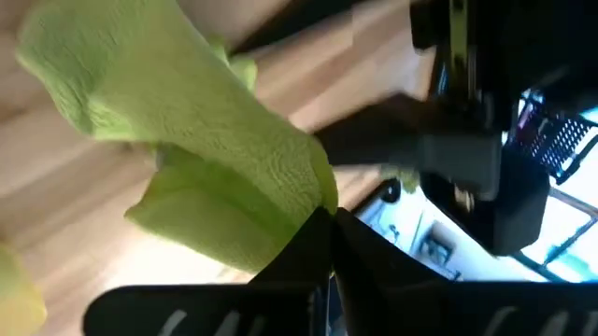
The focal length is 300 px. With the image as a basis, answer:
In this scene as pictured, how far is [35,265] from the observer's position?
25.6 centimetres

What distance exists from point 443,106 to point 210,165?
0.11 meters

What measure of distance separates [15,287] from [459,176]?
0.28m

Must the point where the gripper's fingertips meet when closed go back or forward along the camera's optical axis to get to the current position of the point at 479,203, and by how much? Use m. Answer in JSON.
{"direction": "forward", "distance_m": 0.045}

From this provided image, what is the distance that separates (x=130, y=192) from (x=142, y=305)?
28.5 centimetres

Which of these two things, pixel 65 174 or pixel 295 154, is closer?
pixel 295 154

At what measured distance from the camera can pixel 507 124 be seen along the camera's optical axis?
12.9 centimetres

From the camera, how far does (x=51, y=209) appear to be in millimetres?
242

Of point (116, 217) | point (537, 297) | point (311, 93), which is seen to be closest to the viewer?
point (537, 297)

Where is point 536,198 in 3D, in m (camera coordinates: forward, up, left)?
(0.141, -0.014, -0.110)

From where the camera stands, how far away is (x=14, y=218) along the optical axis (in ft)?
0.75

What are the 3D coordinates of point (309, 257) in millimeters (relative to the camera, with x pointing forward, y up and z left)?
(69, -20, -1)

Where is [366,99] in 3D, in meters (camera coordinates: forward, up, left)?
(0.478, 0.111, -0.100)

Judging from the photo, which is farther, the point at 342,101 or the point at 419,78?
the point at 419,78

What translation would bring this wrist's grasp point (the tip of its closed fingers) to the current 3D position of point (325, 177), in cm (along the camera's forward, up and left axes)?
(0.7, 1.5, 0.2)

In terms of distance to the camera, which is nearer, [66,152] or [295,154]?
[295,154]

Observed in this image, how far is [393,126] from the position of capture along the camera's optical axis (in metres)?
0.13

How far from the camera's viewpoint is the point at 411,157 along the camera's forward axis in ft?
0.45

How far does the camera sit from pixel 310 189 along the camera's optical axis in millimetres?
117

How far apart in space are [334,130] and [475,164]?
67 mm

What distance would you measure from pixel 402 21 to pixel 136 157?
391 mm

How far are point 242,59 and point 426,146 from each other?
0.698 feet

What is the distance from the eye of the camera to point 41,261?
0.847ft

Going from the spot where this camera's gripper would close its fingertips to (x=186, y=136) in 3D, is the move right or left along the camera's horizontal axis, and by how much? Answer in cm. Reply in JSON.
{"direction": "left", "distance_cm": 6.5}

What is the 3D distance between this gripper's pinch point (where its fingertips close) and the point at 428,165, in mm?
60

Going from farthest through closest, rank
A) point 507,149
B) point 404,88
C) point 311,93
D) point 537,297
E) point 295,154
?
point 404,88 > point 311,93 > point 507,149 > point 295,154 > point 537,297

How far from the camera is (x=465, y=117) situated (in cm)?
13.8
